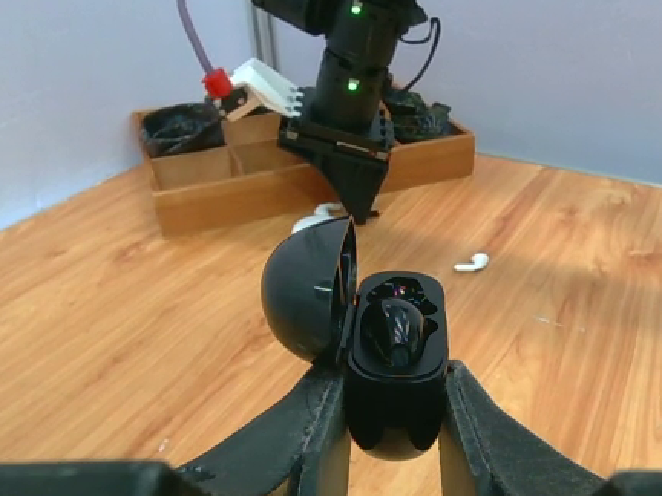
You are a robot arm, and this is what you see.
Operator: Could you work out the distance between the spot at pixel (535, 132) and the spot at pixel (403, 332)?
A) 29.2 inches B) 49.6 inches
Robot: A) 29.2 inches
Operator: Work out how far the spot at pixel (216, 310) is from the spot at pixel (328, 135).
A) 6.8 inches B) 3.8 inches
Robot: A) 6.8 inches
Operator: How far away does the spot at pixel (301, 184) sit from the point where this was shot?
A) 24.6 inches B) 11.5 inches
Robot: A) 24.6 inches
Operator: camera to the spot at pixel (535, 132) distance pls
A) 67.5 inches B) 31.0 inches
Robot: B) 31.0 inches
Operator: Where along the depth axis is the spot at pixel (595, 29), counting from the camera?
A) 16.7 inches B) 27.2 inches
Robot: B) 27.2 inches
